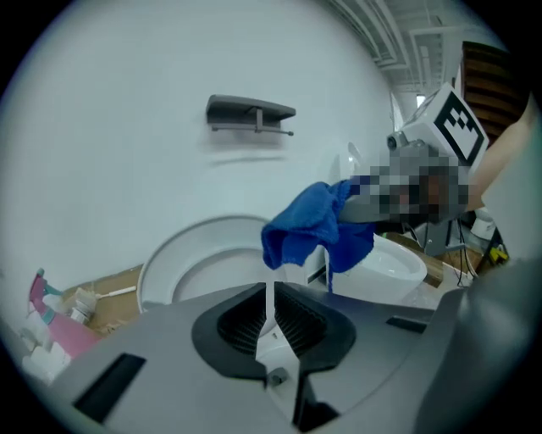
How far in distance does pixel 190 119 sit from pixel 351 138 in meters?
1.011

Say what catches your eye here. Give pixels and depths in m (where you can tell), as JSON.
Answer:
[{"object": "raised seat", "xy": [196, 264], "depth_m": 0.183}, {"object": "cloth", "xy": [309, 225]}, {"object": "grey bracket", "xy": [250, 111], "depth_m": 0.344}]

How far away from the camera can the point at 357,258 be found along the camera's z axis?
131mm

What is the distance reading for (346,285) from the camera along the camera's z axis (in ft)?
2.374

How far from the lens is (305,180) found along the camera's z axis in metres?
0.618

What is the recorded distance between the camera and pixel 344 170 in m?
0.602

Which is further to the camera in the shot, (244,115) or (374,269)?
(374,269)

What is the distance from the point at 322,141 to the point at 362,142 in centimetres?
60.6

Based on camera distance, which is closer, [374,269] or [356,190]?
[356,190]

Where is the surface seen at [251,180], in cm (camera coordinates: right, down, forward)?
(-7.0, -14.2, 47.3)

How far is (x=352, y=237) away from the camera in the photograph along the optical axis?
5.18 inches

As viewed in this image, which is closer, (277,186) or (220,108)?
(220,108)

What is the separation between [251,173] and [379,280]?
86.1 centimetres

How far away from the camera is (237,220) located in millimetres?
208

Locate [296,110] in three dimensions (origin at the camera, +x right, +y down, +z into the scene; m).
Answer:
(0.126, -0.493, 0.483)

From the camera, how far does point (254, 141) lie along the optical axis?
1.427ft

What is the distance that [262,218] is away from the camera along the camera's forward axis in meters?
0.232

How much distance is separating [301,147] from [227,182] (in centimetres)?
38.4
